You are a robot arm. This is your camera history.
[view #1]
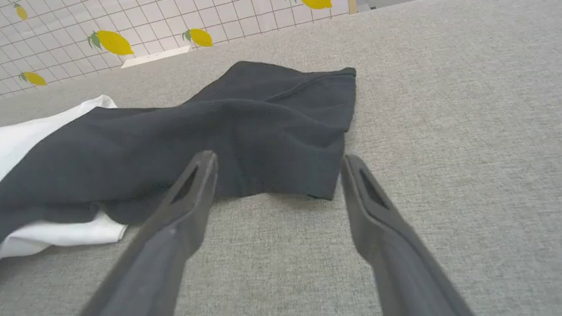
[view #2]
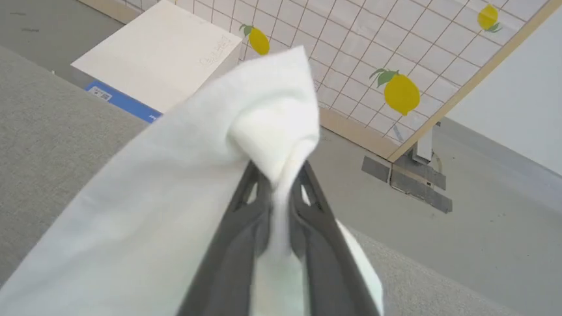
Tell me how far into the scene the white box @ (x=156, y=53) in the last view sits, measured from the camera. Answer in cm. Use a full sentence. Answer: Looking through the camera, the white box @ (x=156, y=53) in the last view is about 63.6 centimetres away.
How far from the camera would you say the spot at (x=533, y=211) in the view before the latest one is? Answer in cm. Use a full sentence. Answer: From where the picture was taken, the spot at (x=533, y=211) in the view before the latest one is about 15.9 centimetres away.
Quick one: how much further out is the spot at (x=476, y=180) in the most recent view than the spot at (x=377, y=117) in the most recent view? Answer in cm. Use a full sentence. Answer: Seen from the camera, the spot at (x=476, y=180) in the most recent view lies further off than the spot at (x=377, y=117) in the most recent view by about 14.3 centimetres.
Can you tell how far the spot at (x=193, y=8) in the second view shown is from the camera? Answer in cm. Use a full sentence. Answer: The spot at (x=193, y=8) in the second view shown sits 71.7 centimetres from the camera.
